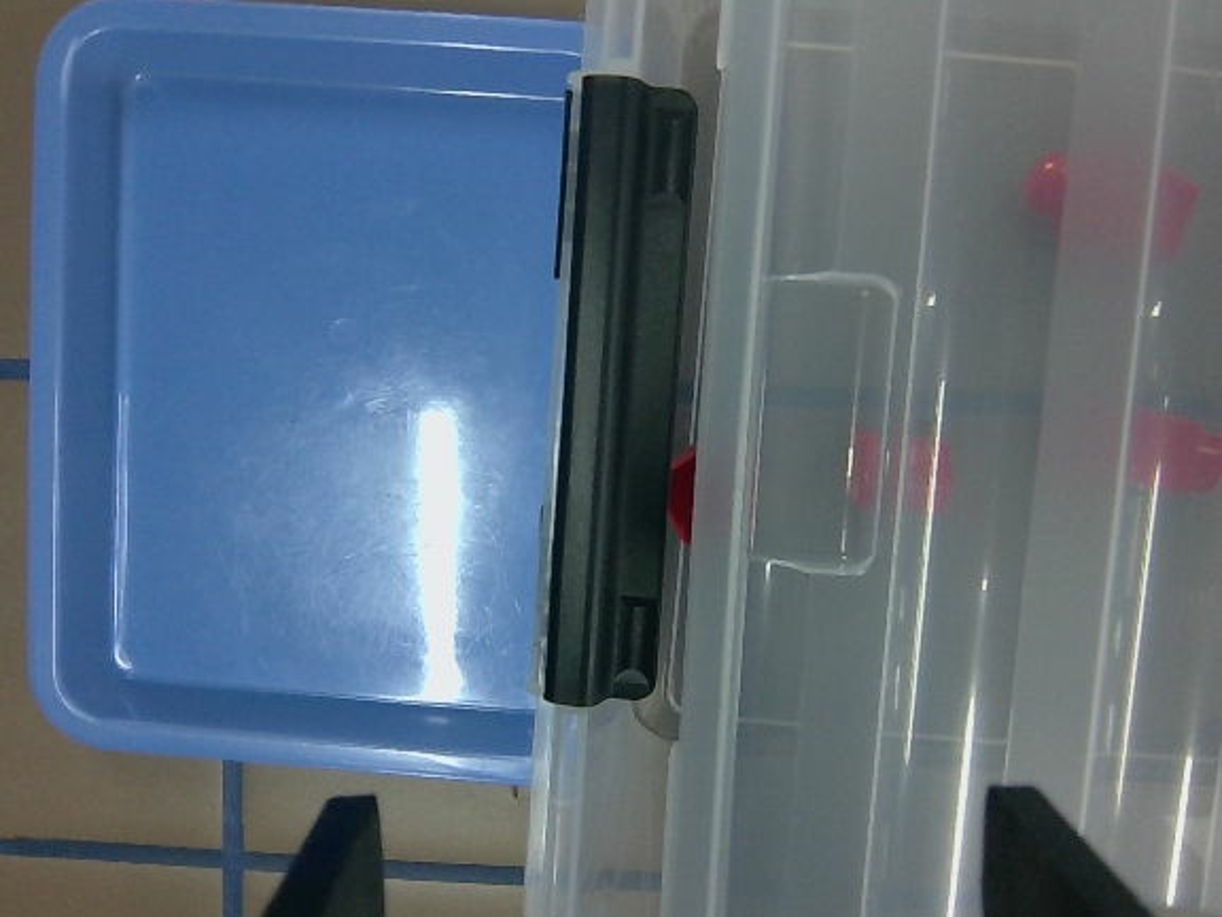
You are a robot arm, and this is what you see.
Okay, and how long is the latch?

175 millimetres

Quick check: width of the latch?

34 millimetres

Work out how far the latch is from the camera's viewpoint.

275 millimetres

